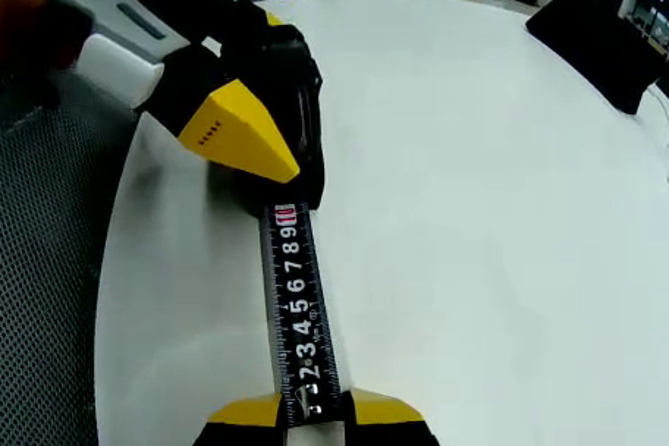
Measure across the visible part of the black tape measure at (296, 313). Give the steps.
True size ≈ 2.3 cm
Endpoints: (271, 318), (324, 308)
Size in the image = √((324 − 271)² + (318 − 308)²) = 54 px
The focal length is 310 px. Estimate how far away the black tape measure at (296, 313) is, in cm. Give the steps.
Depth = focal length × true size ÷ size in the image = 310 × 2.3 ÷ 54 = 13.2 cm
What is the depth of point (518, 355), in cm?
12.6
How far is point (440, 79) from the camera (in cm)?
23.3
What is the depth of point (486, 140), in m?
0.195
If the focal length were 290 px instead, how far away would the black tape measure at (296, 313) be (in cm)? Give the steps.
Depth = focal length × true size ÷ size in the image = 290 × 2.3 ÷ 54 = 12.4 cm
